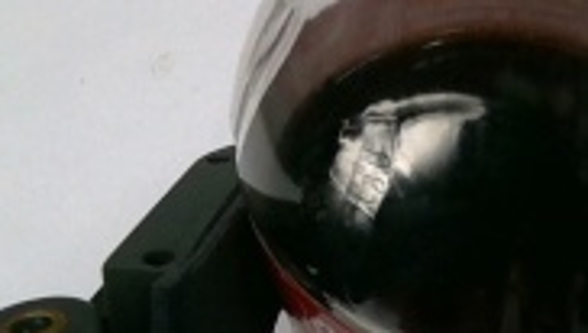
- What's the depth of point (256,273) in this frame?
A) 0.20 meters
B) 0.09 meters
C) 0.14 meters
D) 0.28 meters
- B
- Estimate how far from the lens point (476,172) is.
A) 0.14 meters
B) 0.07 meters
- B
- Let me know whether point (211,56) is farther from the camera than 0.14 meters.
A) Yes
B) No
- A
